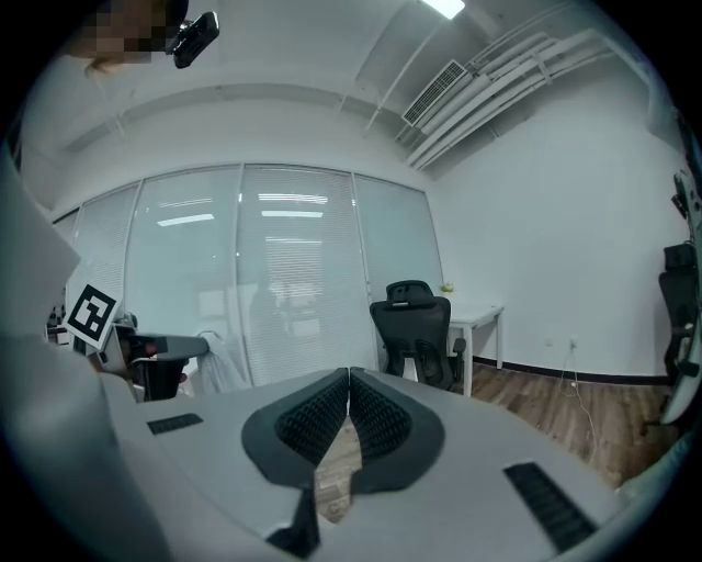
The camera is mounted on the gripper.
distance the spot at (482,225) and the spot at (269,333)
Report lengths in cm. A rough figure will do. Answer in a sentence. Measured point to point, the spot at (482,225) and the spot at (269,333) are 246 cm apart.
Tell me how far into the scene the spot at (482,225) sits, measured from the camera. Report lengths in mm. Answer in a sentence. From the lens, the spot at (482,225) is about 1612 mm away.
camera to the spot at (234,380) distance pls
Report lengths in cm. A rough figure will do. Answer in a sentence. Measured from the camera, the spot at (234,380) is 20 cm away.
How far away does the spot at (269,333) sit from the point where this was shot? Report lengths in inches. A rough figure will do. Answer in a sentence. The spot at (269,333) sits 46 in from the camera.
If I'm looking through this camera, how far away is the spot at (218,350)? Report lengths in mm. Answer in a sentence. In camera coordinates, the spot at (218,350) has a depth of 200 mm.
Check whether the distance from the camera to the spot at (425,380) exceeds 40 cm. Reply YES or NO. YES
